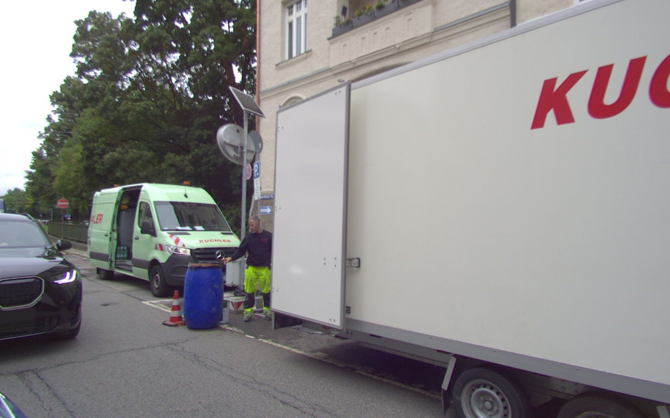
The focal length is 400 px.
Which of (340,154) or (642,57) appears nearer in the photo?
(642,57)

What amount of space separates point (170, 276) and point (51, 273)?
338 cm

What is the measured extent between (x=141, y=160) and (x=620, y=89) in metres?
24.4

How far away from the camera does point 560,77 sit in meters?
2.61

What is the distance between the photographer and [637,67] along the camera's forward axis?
2.32m

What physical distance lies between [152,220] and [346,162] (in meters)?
6.63

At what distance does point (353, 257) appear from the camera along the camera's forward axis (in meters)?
3.66

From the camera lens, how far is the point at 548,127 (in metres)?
2.62

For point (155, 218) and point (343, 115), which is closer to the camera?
point (343, 115)

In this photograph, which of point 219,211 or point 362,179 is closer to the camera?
point 362,179

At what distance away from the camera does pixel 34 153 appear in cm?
7192

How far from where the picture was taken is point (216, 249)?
28.2 feet

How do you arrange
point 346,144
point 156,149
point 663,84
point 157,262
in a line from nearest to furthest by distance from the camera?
point 663,84 < point 346,144 < point 157,262 < point 156,149

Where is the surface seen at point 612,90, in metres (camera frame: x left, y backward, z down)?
(-1.64, -2.41, -0.68)

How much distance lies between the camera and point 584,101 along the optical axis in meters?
2.50

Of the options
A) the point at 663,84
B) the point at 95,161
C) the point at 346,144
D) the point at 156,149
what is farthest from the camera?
the point at 156,149

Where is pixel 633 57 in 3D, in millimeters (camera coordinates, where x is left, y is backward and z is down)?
(-1716, -2350, -852)

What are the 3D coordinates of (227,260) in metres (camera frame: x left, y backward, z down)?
(2.12, -7.81, 0.98)

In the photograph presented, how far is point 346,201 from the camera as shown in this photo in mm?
3628

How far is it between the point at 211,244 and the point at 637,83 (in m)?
7.71

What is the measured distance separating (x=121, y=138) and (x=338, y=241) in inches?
1026

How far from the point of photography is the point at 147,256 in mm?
8852

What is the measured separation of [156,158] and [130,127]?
2551 mm
